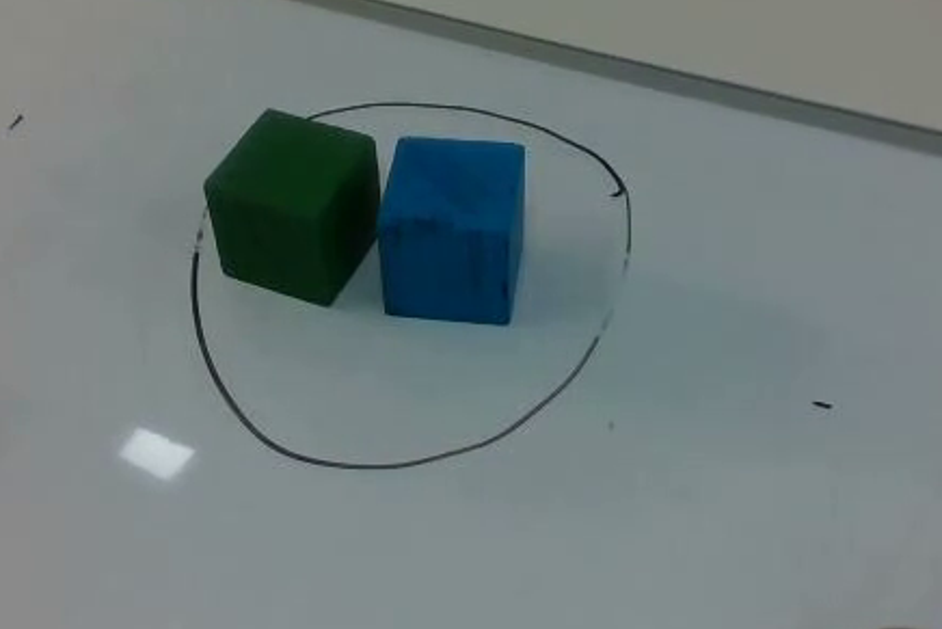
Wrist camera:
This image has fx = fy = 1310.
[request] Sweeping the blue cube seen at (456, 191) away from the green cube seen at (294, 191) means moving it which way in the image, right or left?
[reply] Right
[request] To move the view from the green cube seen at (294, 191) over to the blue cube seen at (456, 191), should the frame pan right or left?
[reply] Right
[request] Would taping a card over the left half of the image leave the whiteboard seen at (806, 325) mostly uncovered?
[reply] Yes
